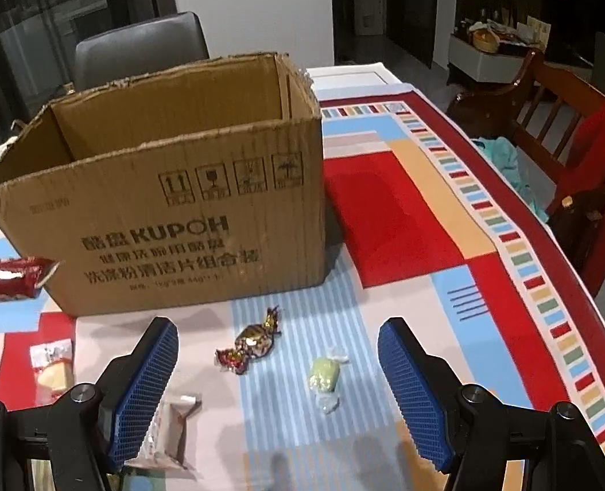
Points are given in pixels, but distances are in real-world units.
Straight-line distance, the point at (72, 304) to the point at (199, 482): 7 in.
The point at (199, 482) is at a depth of 7 in.
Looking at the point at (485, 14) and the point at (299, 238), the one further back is the point at (485, 14).
